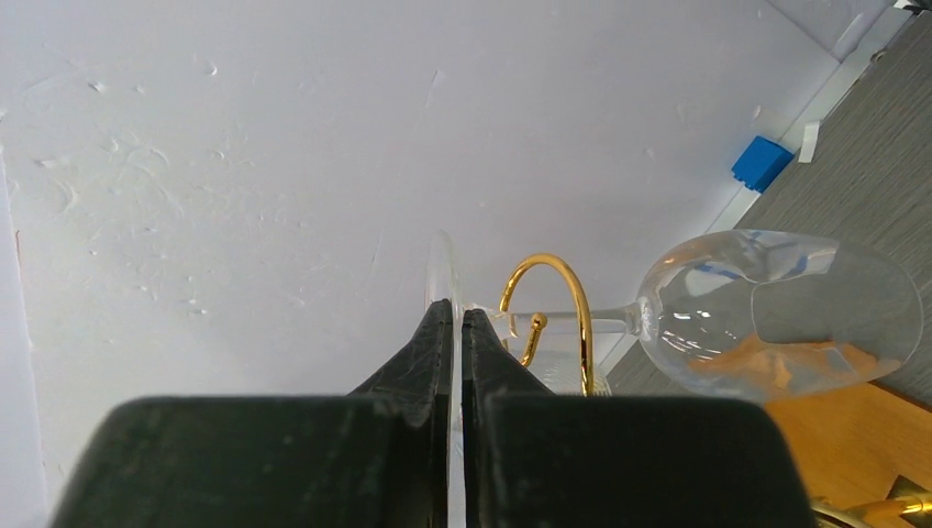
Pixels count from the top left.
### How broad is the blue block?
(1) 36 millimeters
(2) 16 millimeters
(1)

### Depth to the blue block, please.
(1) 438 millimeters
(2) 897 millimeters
(1)

